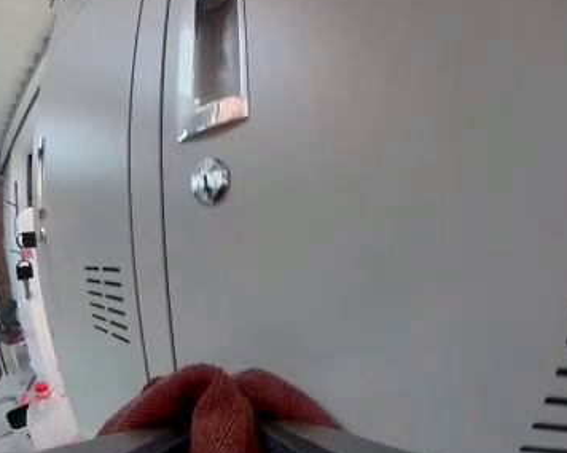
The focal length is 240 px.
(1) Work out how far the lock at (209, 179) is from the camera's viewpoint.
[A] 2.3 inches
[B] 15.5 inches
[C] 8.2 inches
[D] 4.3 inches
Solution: [D]
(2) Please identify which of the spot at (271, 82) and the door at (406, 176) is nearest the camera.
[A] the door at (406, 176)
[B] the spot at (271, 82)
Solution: [A]
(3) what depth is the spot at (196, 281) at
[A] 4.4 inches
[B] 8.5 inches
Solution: [A]
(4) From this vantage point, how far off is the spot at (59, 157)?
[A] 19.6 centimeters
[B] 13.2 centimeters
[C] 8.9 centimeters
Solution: [A]
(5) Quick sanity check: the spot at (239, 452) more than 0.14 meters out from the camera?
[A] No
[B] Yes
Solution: [A]
